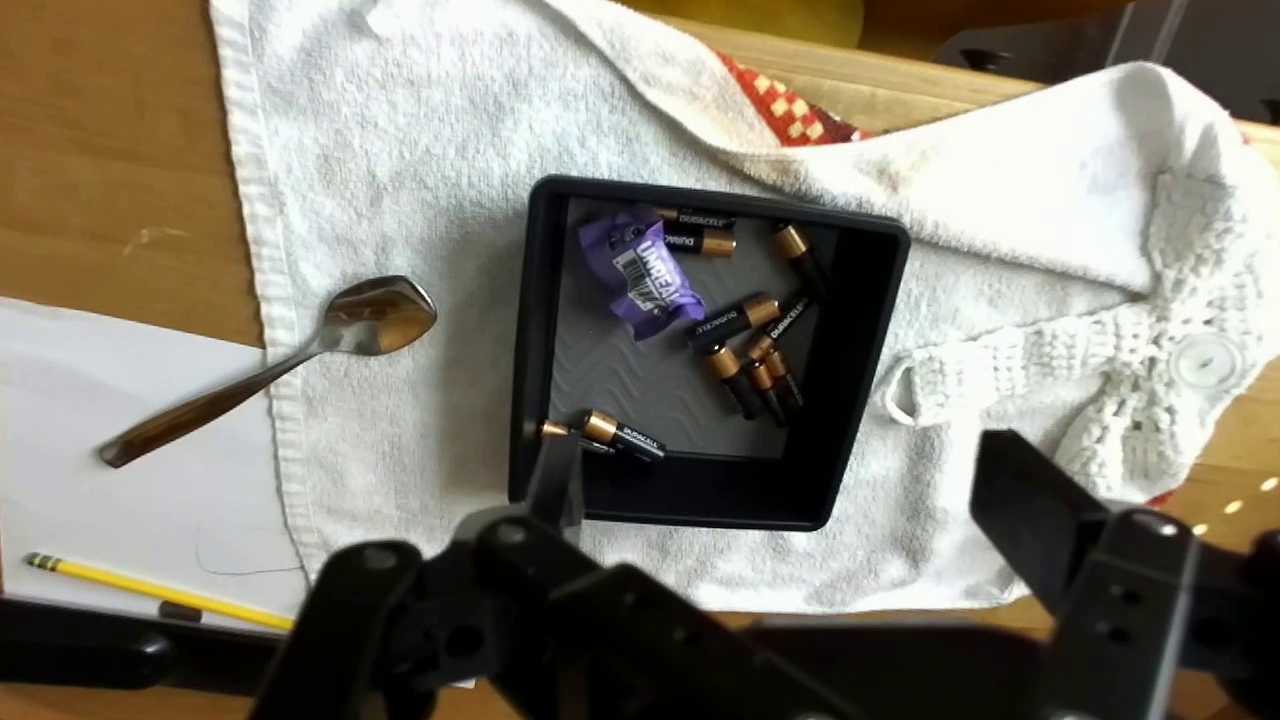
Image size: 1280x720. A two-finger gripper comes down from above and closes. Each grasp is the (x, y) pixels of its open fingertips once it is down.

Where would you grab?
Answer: [[308, 253], [407, 386]]

